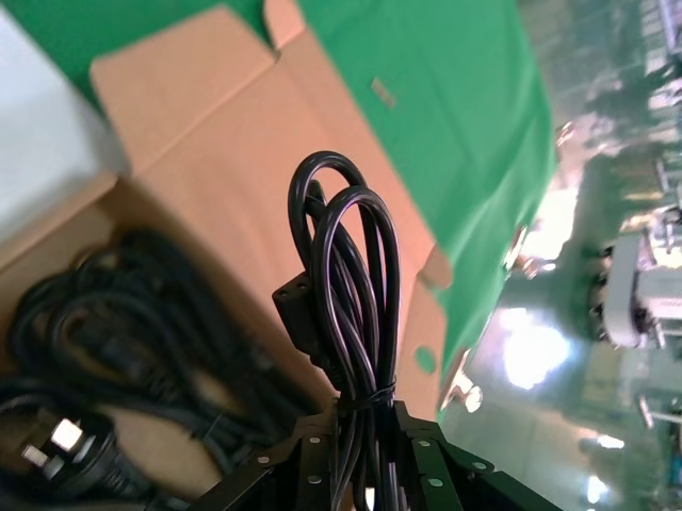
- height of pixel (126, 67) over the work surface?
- 0.035 meters
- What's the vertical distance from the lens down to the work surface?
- 0.258 meters
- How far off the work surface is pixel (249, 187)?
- 0.035 meters
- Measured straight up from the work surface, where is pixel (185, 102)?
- 0.031 meters
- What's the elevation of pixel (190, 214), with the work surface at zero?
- 0.049 meters
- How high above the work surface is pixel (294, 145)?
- 0.016 meters
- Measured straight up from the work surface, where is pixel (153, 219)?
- 0.038 meters
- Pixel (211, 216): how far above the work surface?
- 0.046 meters
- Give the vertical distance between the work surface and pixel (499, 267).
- 0.000 meters
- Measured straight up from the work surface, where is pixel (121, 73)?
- 0.037 meters
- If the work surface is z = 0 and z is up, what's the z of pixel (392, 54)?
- 0.000 meters
